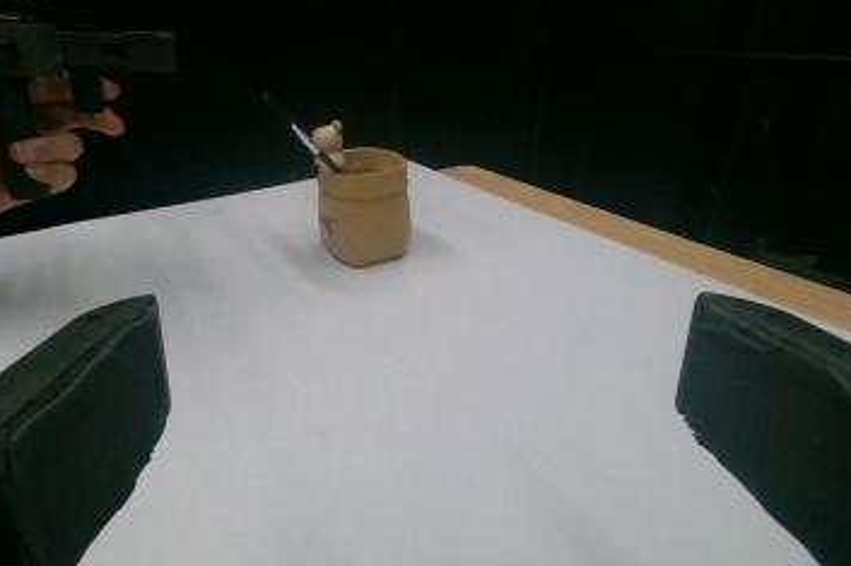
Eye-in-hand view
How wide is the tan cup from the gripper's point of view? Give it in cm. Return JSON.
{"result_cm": 7.1}
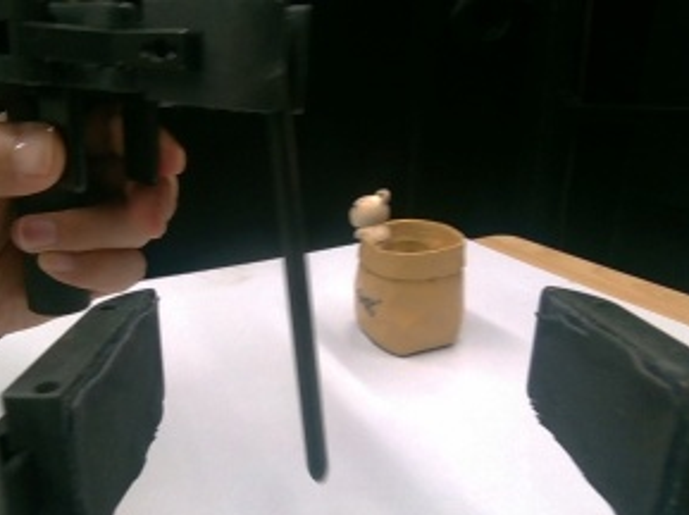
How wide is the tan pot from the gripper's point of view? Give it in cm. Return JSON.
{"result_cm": 7.2}
